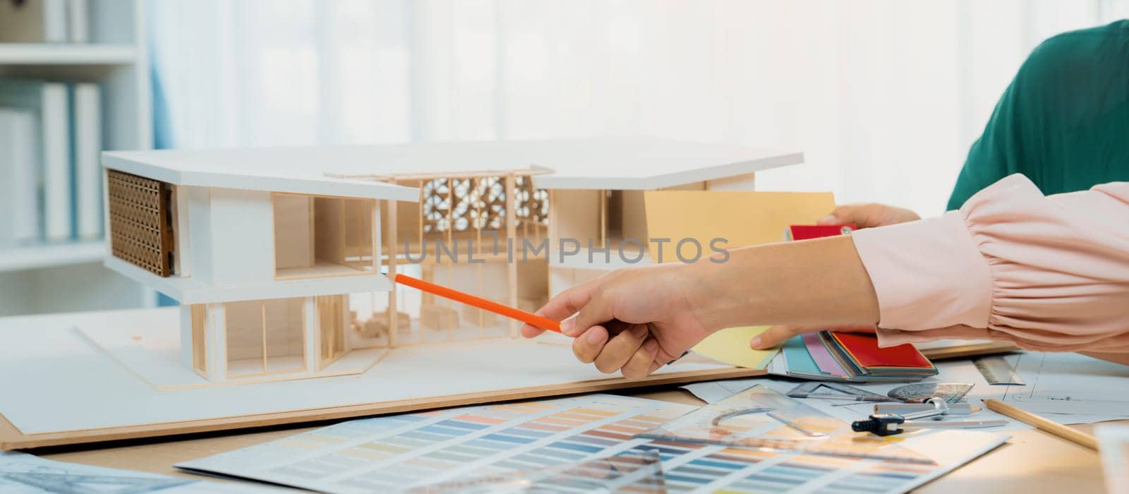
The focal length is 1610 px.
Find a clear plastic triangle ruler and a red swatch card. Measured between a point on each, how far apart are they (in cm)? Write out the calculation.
Clear plastic triangle ruler: at (779, 428), depth ~ 100.7 cm
Red swatch card: at (880, 356), depth ~ 114.9 cm
Difference in the image plane ~ 9.7 cm
Depth difference = 114.9 - 100.7 = 14.2 cm
Distance = sqrt(difference in the image plane**2 + depth difference**2) = sqrt(9.7**2 + 14.2**2) = 17.2 cm
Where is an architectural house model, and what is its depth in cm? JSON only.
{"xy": [361, 229], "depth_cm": 125.8}
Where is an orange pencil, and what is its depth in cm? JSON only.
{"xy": [480, 303], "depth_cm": 110.9}
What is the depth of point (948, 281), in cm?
95.9
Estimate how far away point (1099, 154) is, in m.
1.46
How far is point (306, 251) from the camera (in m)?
1.22
